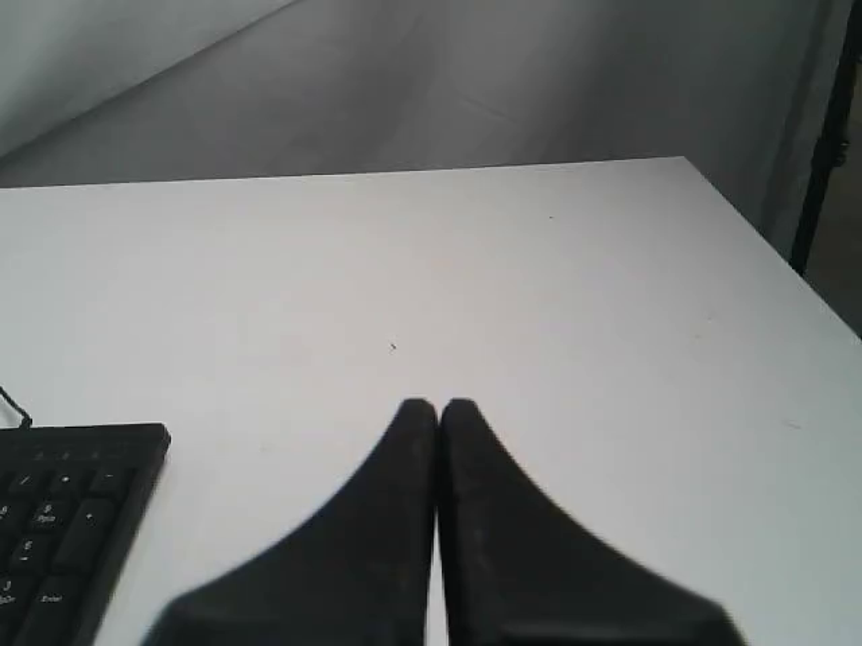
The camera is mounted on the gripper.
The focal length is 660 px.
How far left or right of the fingertips is the keyboard at pixel (76, 485) (cm)? Roughly is fine. -> Roughly 17 cm to the left.
Along the gripper's forward direction, how far do the fingertips have left to the keyboard at pixel (76, 485) (cm)? Roughly is fine. -> About 17 cm, forward only.
